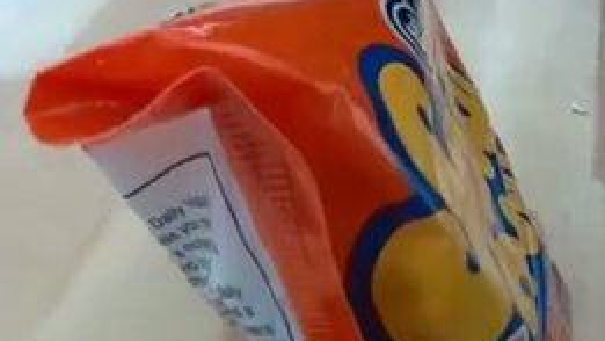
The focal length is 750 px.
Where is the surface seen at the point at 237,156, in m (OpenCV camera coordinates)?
(-0.006, -0.001, 0.068)

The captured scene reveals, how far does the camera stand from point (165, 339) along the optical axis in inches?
7.08

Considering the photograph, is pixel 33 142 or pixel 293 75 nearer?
pixel 293 75

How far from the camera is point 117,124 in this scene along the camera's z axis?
2.71 inches

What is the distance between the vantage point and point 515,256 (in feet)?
0.31

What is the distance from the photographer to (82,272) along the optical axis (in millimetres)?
189

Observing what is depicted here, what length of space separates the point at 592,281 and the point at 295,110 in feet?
0.58

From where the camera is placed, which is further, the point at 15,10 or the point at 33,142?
the point at 15,10

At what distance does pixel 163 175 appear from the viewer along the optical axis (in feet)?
0.23

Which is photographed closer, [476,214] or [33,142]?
[476,214]

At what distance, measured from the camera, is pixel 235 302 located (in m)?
0.08

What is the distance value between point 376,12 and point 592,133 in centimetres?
20.2

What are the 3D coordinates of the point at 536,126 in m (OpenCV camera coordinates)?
(0.082, -0.015, 0.263)

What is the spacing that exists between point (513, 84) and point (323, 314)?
0.731 ft

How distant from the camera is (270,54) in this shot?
2.75 inches

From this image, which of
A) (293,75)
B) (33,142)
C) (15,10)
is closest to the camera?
(293,75)

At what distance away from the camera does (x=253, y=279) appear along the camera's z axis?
0.07 meters

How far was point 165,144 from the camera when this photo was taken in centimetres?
6.9

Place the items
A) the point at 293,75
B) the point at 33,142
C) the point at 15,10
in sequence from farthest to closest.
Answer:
the point at 15,10 > the point at 33,142 > the point at 293,75

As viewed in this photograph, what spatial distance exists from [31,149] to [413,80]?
158mm

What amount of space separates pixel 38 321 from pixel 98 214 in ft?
0.12

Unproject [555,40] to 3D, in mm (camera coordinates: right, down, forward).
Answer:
(101, -51, 303)

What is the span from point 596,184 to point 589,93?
0.162 ft
